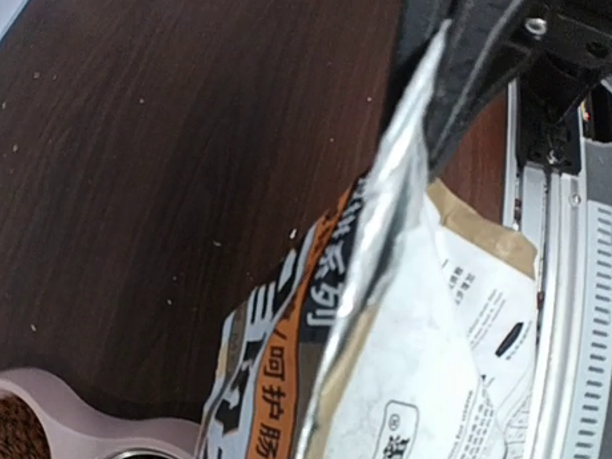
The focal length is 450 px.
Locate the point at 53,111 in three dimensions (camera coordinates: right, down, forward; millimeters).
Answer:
(-302, -147, 470)

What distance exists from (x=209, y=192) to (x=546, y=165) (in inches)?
12.81

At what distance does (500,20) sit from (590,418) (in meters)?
0.37

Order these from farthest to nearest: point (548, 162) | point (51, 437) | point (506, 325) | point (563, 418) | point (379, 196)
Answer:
point (548, 162), point (563, 418), point (51, 437), point (506, 325), point (379, 196)

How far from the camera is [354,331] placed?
0.08 metres

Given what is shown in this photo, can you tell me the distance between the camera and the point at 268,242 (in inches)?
15.40

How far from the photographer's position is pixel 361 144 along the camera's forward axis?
41.9 centimetres

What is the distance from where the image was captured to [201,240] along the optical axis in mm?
396

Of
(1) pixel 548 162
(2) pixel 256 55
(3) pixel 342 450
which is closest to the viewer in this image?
(3) pixel 342 450

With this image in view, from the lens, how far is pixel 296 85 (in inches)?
17.70

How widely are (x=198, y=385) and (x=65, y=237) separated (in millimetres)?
206

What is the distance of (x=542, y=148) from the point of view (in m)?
0.40

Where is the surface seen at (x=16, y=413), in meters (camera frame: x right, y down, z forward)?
(-0.254, 0.157, 0.312)

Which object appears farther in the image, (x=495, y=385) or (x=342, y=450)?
(x=495, y=385)

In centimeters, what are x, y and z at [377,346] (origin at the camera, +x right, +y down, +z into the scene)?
(1.8, 2.9, 10.9)

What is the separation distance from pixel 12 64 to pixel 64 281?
35.9 cm

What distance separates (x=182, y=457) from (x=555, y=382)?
30.9cm

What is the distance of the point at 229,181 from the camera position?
1.363ft

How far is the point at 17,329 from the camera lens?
378mm

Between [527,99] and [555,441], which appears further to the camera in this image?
[527,99]

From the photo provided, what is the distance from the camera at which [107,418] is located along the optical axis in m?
0.34

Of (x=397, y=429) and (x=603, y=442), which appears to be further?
(x=603, y=442)

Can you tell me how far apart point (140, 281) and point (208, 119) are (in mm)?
177
